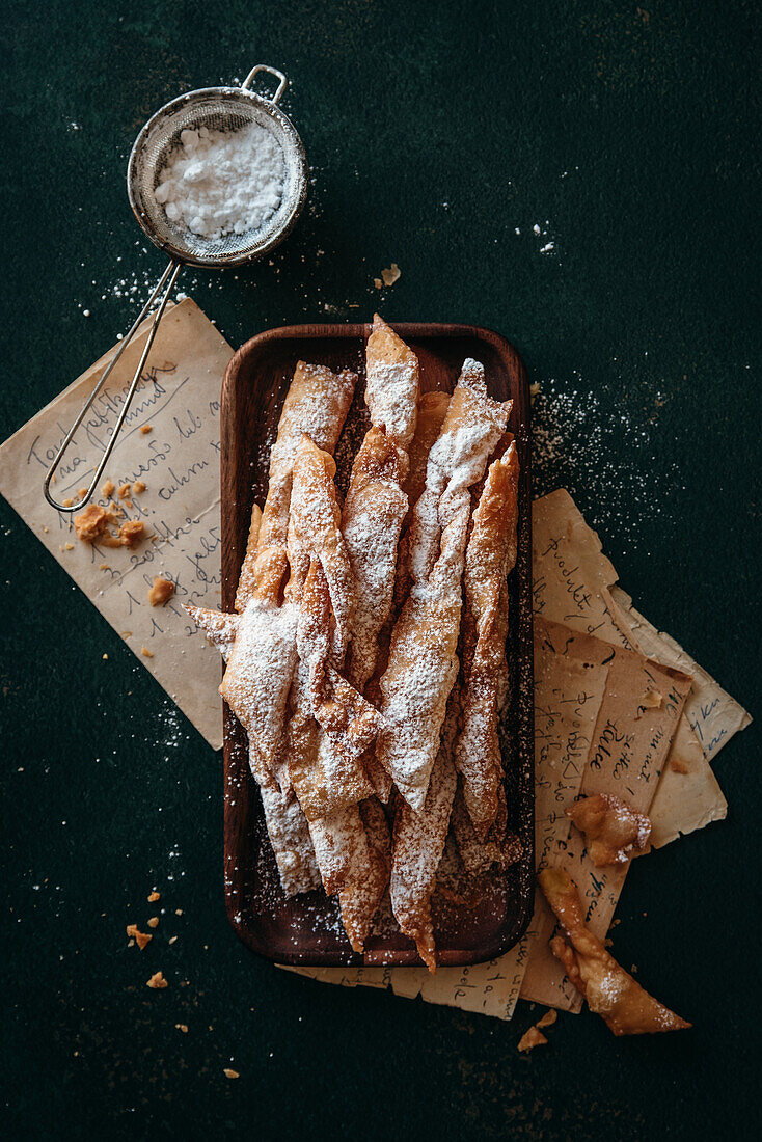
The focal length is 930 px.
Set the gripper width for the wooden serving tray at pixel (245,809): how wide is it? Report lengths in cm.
Around 13.1 cm, I'd say.
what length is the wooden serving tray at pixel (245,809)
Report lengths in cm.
It measures roughly 27.1 cm.
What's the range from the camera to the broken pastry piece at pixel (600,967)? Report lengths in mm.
Approximately 405 mm.
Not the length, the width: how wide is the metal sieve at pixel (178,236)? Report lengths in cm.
6.7 cm or so.
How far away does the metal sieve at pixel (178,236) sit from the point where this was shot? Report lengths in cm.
About 40.4 cm.
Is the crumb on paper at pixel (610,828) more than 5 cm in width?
No
